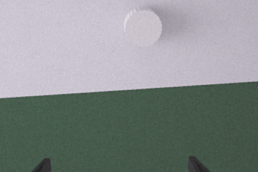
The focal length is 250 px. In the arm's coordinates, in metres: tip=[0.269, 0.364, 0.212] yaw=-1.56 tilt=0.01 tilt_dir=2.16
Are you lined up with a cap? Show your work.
Cap: at (142, 26)
Going straight down, the gripper lands at: (118, 47)
Gap right in the image ~ 0.031 m
Gap up in the image ~ 0.036 m
Image right, in the arm's axes = (cos(yaw), sin(yaw)) = (cos(-1.56), sin(-1.56)) = (0.011, -1.000)
Image up, in the arm's axes = (-sin(yaw), cos(yaw)) = (1.000, 0.011)
Move = gap right * image right + gap up * image up = 0.031 * (0.011, -1.000) + 0.036 * (1.000, 0.011) = (0.036, -0.031) m
Goal = tip + move = (0.269, 0.364) + (0.036, -0.031) = (0.305, 0.333) m
Distance to move = sqrt(0.036**2 + (-0.031)**2) = 0.048 m
Lined up (within 0.02 m)? 0.048 >= 0.02, so no
